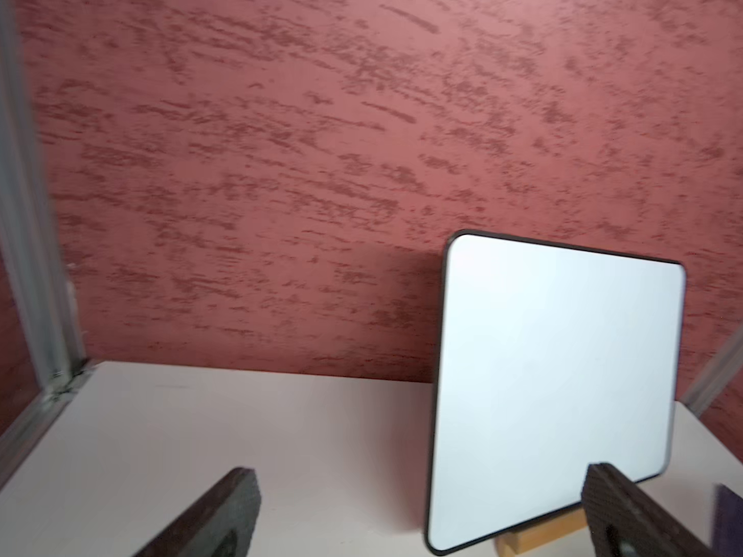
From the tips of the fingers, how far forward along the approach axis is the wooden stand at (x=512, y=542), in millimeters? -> ~155 mm.
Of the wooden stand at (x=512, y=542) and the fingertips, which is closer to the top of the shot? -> The fingertips.
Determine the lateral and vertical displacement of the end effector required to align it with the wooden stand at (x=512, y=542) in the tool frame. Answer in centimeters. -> 10 cm right, 32 cm down.
